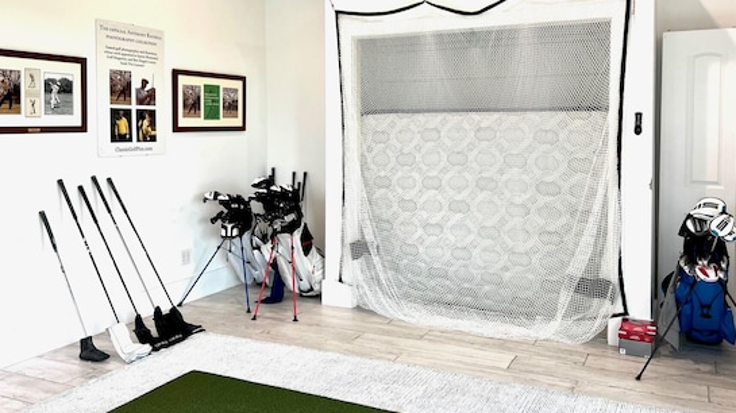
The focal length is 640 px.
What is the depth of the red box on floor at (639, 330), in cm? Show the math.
Opposite edges: (619, 327), (656, 332)
Actual span ≈ 21.1 cm
Span in the image = √((656 − 619)² + (332 − 327)²) = 37 px
Depth = focal length × actual span ÷ span in the image = 640 × 21.1 ÷ 37 = 365.0 cm
